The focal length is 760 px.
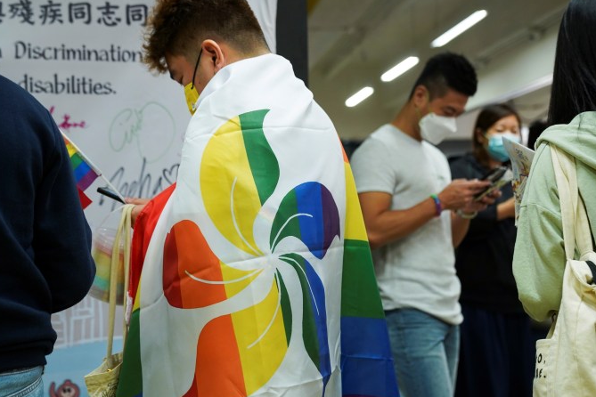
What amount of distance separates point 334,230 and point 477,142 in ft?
7.91

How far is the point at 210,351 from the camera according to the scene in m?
1.61

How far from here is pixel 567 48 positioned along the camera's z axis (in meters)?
1.66

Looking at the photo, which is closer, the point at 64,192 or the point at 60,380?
the point at 64,192

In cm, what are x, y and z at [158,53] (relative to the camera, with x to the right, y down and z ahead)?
(-38, -39, 207)

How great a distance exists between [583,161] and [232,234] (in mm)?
744

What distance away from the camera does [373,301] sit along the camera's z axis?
1.86 meters

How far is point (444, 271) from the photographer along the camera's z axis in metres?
2.95

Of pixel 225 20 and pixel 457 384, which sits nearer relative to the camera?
pixel 225 20

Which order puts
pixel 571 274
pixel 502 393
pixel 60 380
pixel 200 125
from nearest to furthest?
pixel 571 274 → pixel 200 125 → pixel 60 380 → pixel 502 393

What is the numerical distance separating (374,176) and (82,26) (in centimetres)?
122

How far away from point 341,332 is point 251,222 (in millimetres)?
383

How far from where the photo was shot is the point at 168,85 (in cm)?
279

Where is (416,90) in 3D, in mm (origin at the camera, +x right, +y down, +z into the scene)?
(494, -452, 3195)

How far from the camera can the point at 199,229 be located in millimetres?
1650

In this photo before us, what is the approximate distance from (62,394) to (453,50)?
10597mm

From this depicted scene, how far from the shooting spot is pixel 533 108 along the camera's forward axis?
41.0ft

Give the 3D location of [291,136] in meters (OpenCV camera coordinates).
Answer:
(-0.01, -0.14, 1.77)

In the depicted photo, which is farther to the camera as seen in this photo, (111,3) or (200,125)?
(111,3)

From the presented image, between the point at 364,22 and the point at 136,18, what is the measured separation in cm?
837

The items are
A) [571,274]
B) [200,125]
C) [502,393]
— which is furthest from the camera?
[502,393]

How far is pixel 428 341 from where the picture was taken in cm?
283

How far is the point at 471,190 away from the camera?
2.97m
